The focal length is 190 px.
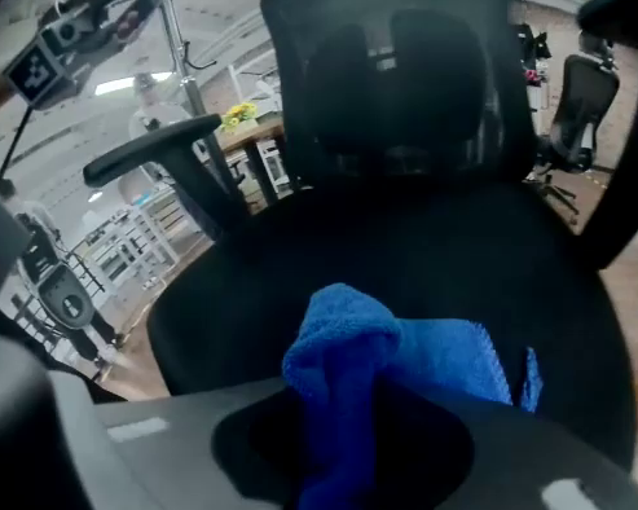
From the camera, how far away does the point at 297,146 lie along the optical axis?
1.320 feet

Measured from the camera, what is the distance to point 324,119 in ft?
1.10

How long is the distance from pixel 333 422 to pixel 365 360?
0.03 metres

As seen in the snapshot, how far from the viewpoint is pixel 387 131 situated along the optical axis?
11.53 inches

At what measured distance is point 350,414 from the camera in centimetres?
7.0

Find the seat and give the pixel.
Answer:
[449, 258]

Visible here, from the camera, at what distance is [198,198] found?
34.2 cm

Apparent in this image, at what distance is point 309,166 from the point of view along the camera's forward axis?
1.351ft

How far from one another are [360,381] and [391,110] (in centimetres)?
36.6

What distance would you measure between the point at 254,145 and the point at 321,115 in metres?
0.78

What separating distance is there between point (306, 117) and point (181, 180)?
25.8 centimetres

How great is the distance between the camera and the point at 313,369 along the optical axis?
2.91 inches

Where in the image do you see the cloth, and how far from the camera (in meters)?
[378, 366], 0.077 meters

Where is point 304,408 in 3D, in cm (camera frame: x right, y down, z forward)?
(-0.8, 6.7, 7.2)

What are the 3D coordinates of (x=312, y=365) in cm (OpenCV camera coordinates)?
(-0.4, 4.6, 7.4)

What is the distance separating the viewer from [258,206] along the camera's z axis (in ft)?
8.25
